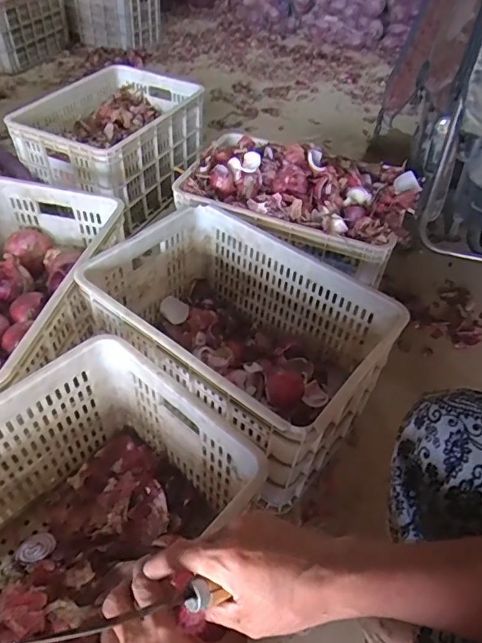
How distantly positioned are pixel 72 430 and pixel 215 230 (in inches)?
19.86

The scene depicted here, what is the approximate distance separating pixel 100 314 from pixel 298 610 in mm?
653

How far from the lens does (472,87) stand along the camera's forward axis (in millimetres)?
899

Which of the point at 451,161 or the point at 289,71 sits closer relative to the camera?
the point at 451,161

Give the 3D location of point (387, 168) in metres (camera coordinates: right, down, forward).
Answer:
(0.362, -0.377, 1.145)

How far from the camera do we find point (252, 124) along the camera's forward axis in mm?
1908

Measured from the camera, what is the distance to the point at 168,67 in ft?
7.331

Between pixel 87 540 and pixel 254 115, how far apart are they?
5.697 ft

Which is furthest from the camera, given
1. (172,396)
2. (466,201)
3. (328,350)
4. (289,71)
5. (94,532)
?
(289,71)

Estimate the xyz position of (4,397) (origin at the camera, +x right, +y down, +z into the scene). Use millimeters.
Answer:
(-333, 108, 657)

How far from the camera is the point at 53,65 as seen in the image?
209.1cm

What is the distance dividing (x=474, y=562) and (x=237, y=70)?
238.1cm

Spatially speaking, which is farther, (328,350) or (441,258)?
(441,258)

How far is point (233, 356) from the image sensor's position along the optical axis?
103.5 centimetres

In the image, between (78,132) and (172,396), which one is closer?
(172,396)

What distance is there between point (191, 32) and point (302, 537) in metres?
2.763

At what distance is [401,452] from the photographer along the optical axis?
47.4 centimetres

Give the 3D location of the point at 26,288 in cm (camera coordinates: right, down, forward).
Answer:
(-46.3, -7.1, 100.6)

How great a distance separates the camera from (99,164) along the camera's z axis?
118.8cm

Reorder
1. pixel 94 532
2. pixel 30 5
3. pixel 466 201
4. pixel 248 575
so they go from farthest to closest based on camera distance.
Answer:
pixel 30 5, pixel 466 201, pixel 94 532, pixel 248 575

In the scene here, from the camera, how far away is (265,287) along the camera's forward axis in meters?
1.034

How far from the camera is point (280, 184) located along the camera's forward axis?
1.044 meters

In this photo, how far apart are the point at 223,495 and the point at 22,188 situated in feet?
2.560
